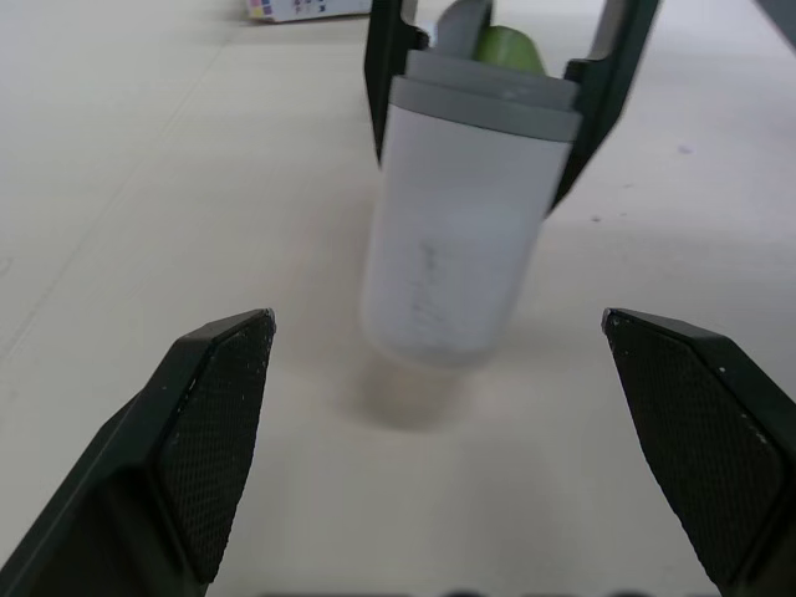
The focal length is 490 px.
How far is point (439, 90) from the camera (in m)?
0.108
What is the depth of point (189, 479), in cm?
6.3
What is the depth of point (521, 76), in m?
0.106
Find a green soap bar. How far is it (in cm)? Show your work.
Position in the image: (506, 49)
Opposite edges: (479, 41), (539, 54)
Size in pixels = √((539 - 479)² + (54 - 41)²) = 61 px
Physical size ≈ 1.6 cm
Distance from the camera = focal length · physical size / size in pixels = 490 · 1.6 / 61 = 12.9 cm
